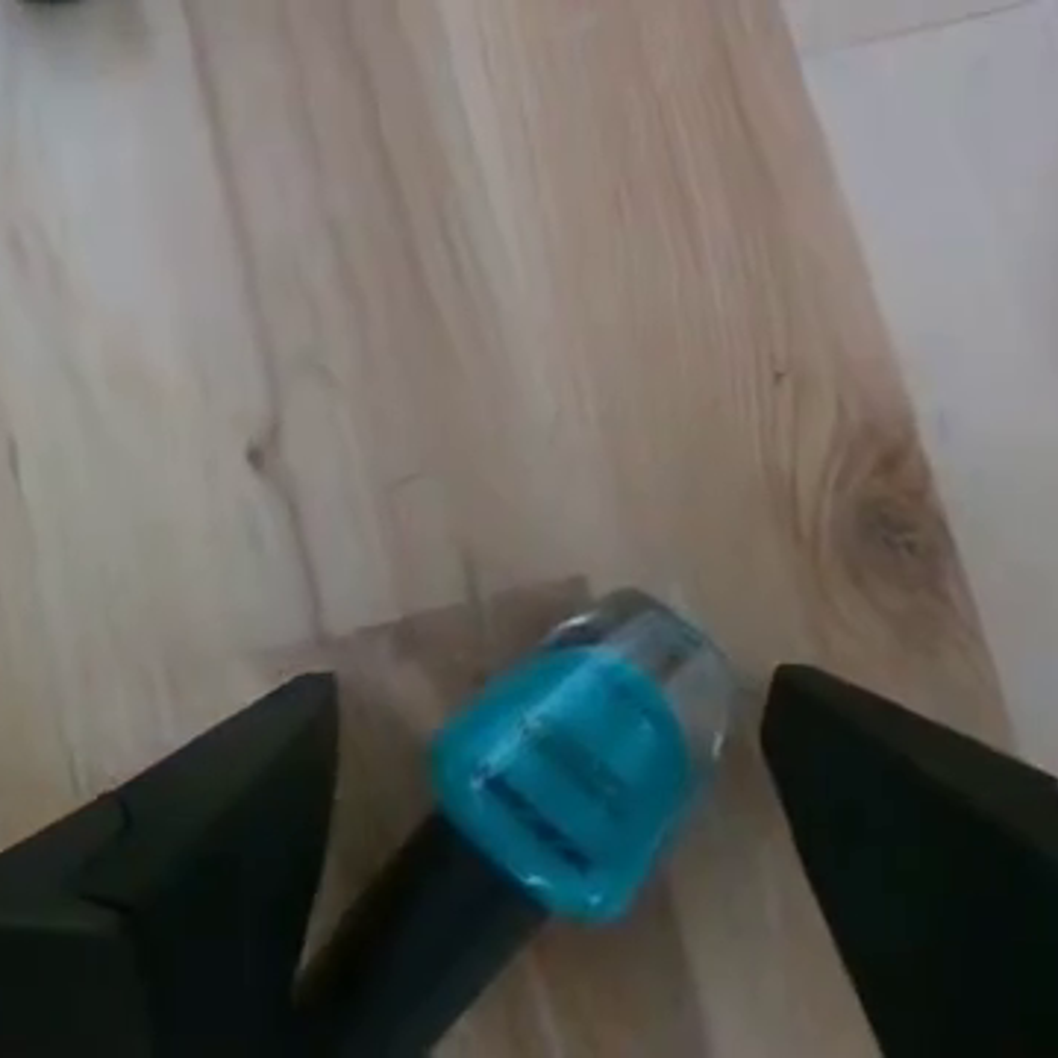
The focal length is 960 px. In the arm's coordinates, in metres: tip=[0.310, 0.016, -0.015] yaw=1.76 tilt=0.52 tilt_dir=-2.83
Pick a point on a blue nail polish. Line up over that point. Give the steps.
Blue nail polish: pixel (562, 777)
Going straight down, the gripper lands at: (567, 704)
Error right in the picture ≈ -0.001 m
Error up in the picture ≈ -0.007 m
Picture right, in the arm's axes = (cos(yaw), sin(yaw)) = (cos(1.76), sin(1.76)) = (-0.188, 0.982)
Picture up, in the arm's axes = (-sin(yaw), cos(yaw)) = (-0.982, -0.188)
Move = error right · picture right + error up · picture up = -0.001 · (-0.188, 0.982) + (-0.007) · (-0.982, -0.188) = (0.007, 0.000) m
Target = tip + move = (0.310, 0.016) + (0.007, 0.000) = (0.317, 0.016) m
Length of the move = √(0.007² + 0.000²) = 0.007 m
Lined up before the move (within 0.02 m)? 0.007 < 0.02, so yes
